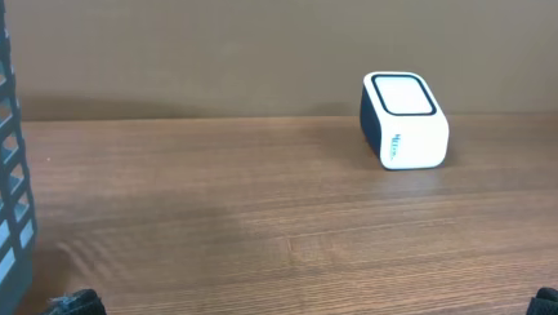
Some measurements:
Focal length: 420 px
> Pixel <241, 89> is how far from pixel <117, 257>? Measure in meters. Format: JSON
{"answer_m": 0.325}
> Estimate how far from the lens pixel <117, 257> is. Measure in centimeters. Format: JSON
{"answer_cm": 36.8}
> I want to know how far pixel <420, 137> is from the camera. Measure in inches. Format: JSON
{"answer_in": 19.2}
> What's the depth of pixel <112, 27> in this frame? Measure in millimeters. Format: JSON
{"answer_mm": 562}
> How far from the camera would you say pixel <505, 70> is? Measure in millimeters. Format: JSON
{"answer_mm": 651}
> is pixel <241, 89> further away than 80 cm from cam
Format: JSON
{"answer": false}
